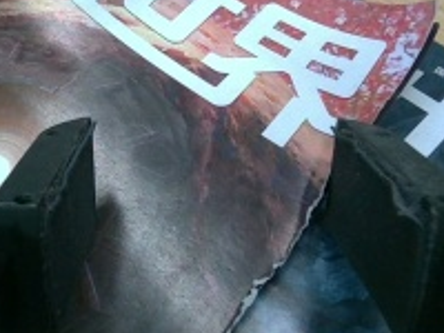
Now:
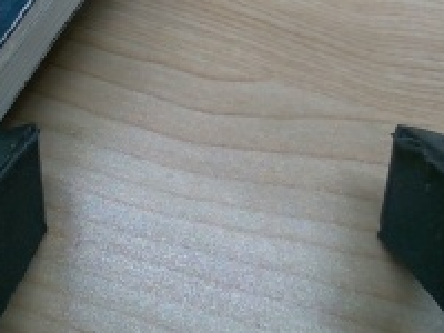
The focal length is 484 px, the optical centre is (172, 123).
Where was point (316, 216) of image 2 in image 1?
out of view
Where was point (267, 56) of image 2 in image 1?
out of view
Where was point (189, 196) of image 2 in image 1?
out of view
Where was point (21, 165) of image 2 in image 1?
on the gripper
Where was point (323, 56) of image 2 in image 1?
out of view
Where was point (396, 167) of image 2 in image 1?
on the gripper
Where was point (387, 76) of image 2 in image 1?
out of view
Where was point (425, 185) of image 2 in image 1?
on the gripper
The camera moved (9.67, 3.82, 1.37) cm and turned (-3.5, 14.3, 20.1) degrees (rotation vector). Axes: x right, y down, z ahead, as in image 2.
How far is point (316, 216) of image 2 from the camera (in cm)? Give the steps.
Same point in image 1: out of view, so can't triangulate
Depth by eye ≈ 10.4 cm
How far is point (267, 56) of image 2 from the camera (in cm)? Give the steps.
Same point in image 1: out of view, so can't triangulate
Depth by eye ≈ 12.5 cm
